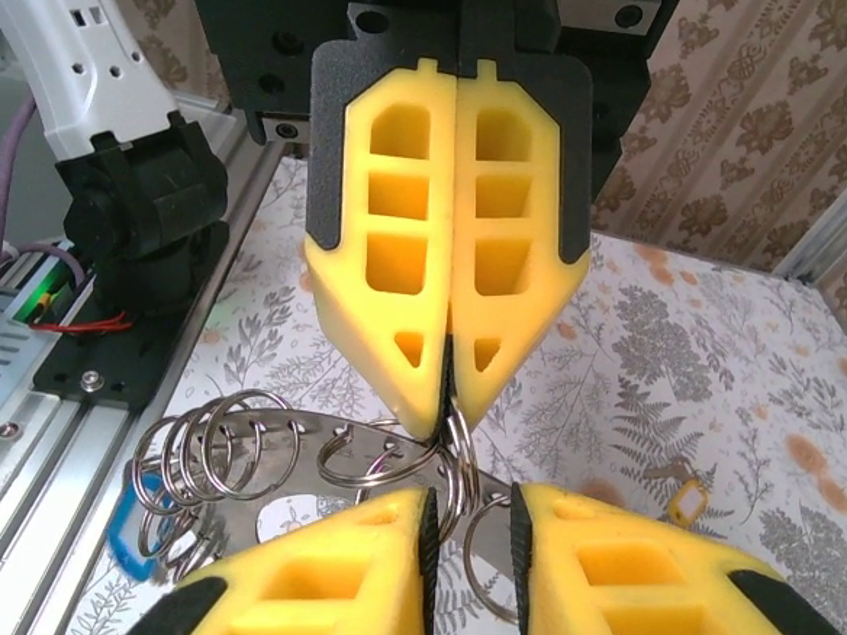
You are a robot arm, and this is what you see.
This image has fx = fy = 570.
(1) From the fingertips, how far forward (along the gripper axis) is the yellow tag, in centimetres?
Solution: 27.0 cm
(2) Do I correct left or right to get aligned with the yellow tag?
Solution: right
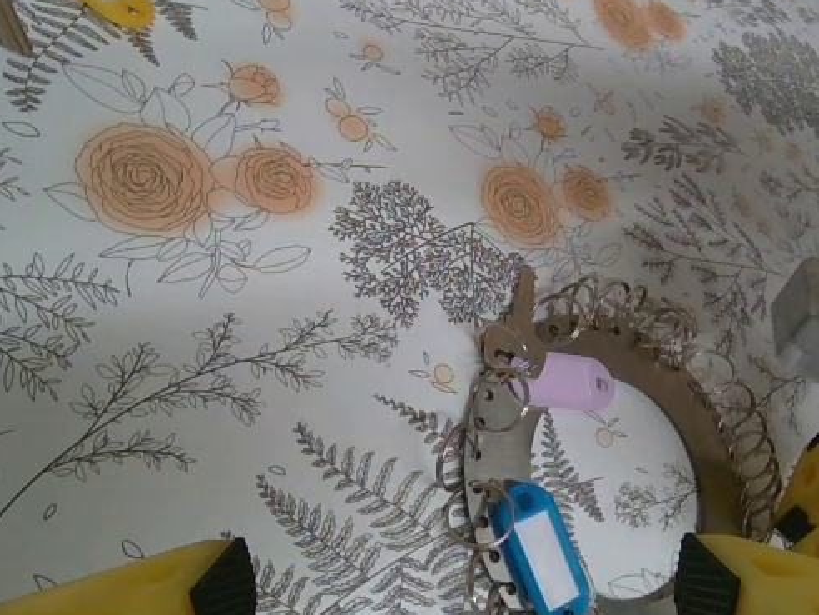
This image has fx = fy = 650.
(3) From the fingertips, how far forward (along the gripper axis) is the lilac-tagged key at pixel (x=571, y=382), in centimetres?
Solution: 15.4 cm
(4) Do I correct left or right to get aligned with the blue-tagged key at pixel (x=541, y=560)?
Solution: right
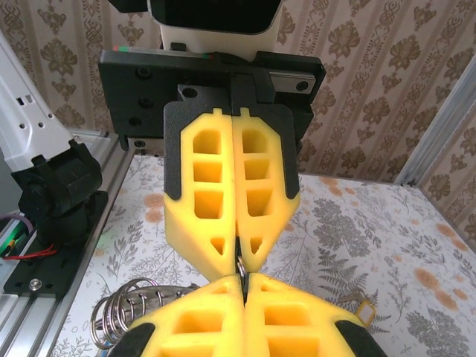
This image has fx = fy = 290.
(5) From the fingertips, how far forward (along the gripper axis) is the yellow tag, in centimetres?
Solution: 22.9 cm
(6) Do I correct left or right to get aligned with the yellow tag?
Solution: right
